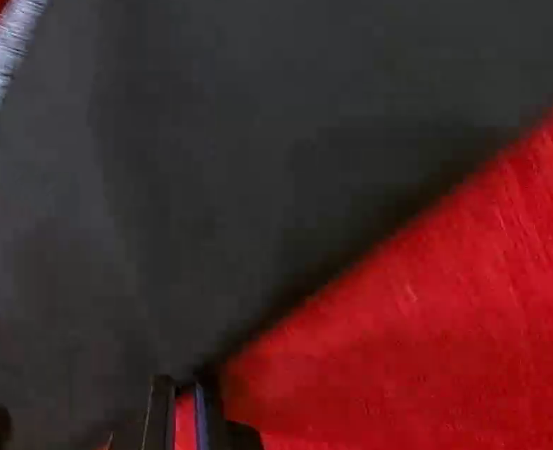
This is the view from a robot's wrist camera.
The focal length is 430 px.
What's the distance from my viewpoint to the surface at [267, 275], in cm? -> 13 centimeters.
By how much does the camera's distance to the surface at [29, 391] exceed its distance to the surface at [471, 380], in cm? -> 7 centimeters.
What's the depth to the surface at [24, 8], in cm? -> 15 centimeters.
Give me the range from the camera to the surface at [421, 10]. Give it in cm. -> 10 centimeters.
